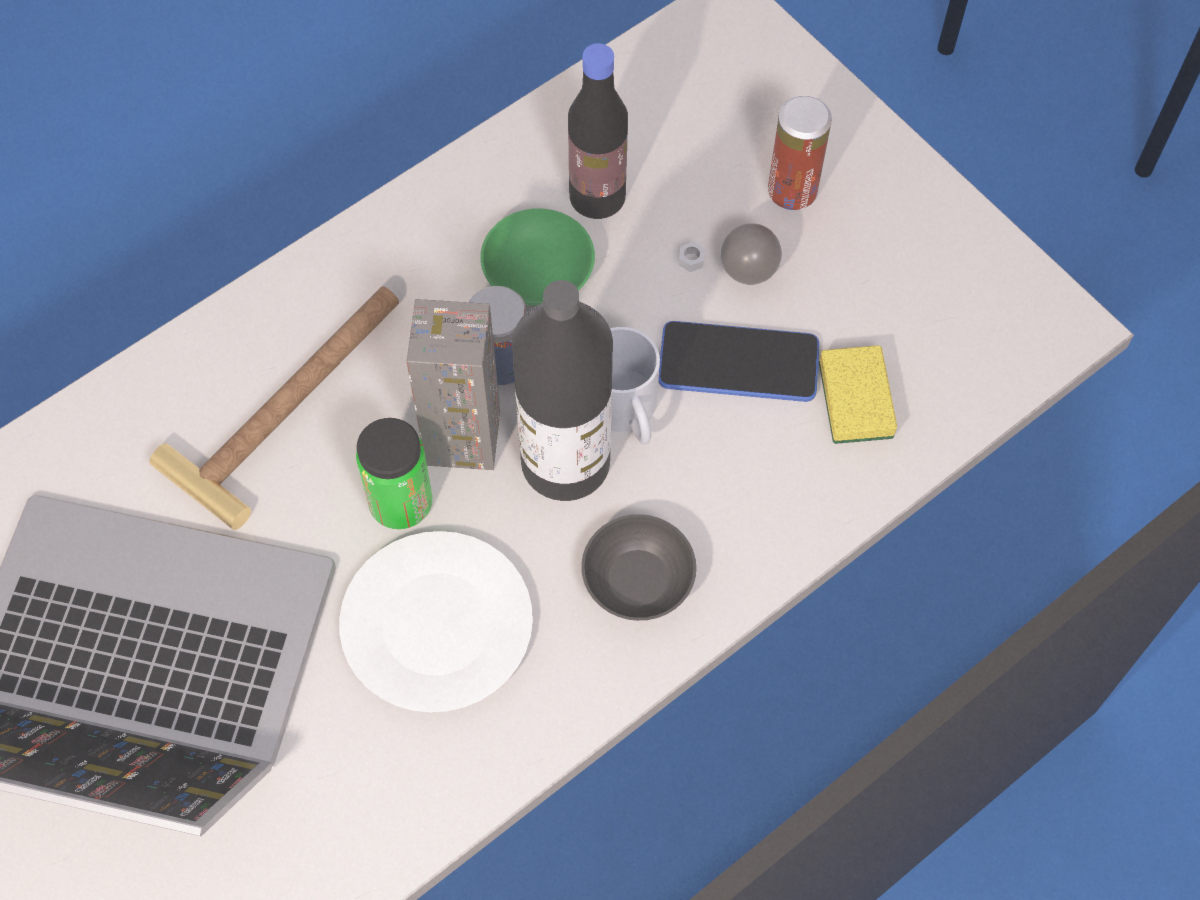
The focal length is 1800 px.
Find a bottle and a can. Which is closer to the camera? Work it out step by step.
Bottle: pixel (563, 394), depth ≈ 156.1 cm
Can: pixel (799, 152), depth ≈ 181.3 cm
Depths: 156.1 < 181.3
Answer: bottle
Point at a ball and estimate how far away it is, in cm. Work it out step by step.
Pixel: (751, 254)
Edge pixels: (751, 223), (751, 284)
Span in pixels = 284 - 223 = 61 px
Physical span ≈ 6.1 cm
Distance from the camera = focal length × physical span / span in pixels = 1800 × 6.1 / 61 = 180.0 cm
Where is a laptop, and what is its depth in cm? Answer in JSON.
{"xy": [148, 662], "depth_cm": 166.8}
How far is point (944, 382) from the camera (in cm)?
181.8
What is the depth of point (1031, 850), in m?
2.377
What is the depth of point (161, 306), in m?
2.742
